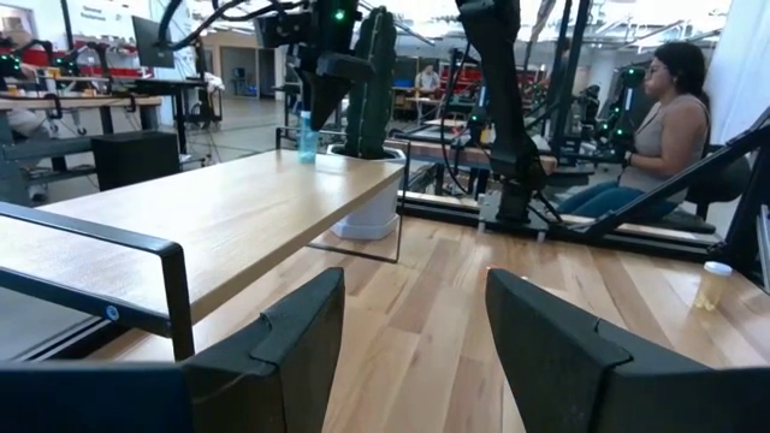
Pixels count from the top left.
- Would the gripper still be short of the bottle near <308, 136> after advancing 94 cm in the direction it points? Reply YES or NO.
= NO
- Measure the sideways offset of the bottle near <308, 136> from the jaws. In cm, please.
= left: 11.1
